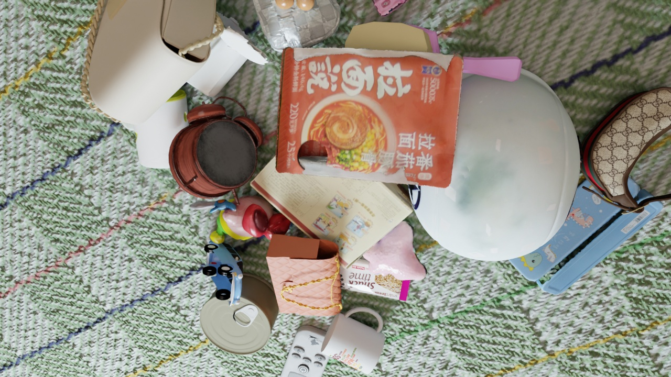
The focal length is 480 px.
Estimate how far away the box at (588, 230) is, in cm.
71.3
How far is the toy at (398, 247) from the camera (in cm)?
77.6
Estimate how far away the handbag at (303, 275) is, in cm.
78.1
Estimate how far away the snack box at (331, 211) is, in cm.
74.7
